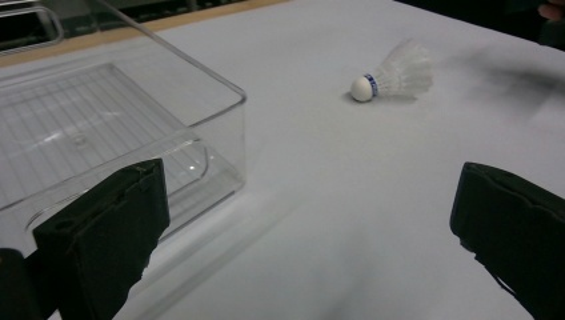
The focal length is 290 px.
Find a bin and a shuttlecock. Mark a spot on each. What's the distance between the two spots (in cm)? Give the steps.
Bin: at (133, 126), depth ≈ 26.5 cm
Shuttlecock: at (393, 76), depth ≈ 30.4 cm
Difference across the image ≈ 26.0 cm
Depth difference = 30.4 − 26.5 = 3.9 cm
Total distance = √(difference across the image² + depth difference²) = √(26.0² + 3.9²) = 26.3 cm
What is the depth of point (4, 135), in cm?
24.4
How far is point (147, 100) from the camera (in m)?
0.294
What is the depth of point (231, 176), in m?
0.207
